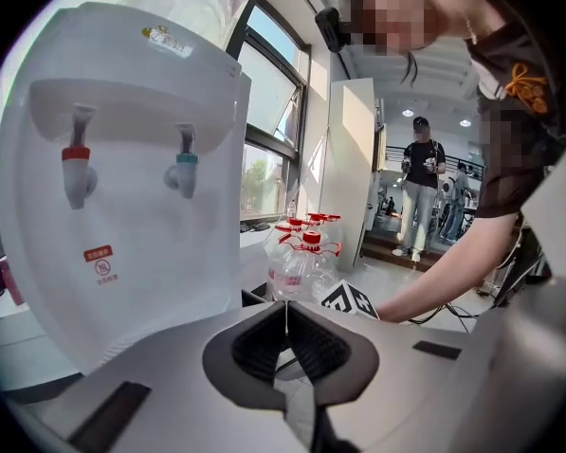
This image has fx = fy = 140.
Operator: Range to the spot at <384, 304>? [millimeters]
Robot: 208 mm
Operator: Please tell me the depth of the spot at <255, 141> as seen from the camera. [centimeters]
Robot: 95.0 cm
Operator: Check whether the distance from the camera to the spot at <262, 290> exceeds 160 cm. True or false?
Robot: false
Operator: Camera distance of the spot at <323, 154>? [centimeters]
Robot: 126.5 cm
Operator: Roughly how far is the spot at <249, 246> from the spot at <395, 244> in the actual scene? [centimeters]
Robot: 202.2 cm
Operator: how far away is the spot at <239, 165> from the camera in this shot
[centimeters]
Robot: 21.0 cm
